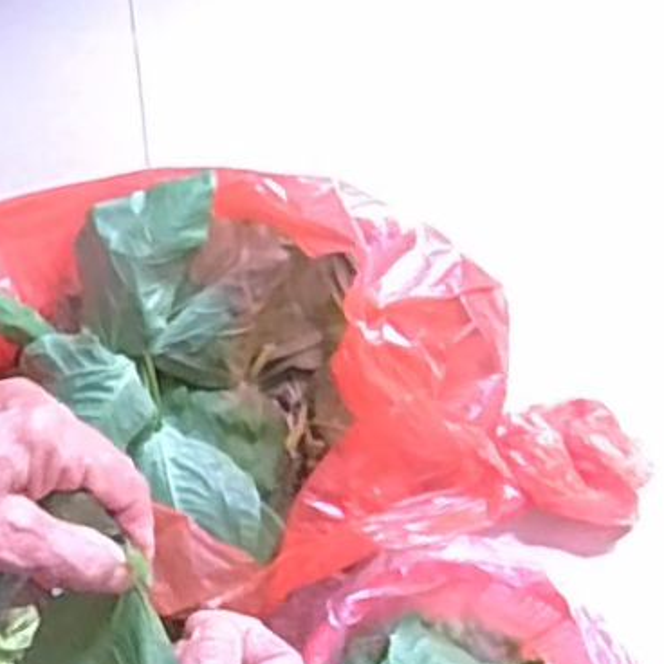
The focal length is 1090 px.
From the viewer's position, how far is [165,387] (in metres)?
0.639

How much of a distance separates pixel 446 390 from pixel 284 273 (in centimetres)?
11.3

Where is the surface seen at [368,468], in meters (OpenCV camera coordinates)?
(0.019, 0.073, 0.578)

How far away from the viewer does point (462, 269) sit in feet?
2.006

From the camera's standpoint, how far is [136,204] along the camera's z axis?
0.599 m

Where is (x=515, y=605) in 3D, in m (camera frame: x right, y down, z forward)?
(0.101, 0.153, 0.611)

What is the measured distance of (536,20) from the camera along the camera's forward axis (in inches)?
35.08

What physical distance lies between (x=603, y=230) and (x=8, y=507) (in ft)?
2.194

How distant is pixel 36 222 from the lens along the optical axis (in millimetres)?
625

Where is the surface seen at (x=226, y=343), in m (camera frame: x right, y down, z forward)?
(-0.061, 0.007, 0.625)

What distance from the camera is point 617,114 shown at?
0.904 meters

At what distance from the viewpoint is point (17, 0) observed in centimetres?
77.7

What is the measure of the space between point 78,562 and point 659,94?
2.310 feet

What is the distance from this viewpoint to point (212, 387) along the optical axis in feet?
2.092

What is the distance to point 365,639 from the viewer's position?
60.3 centimetres
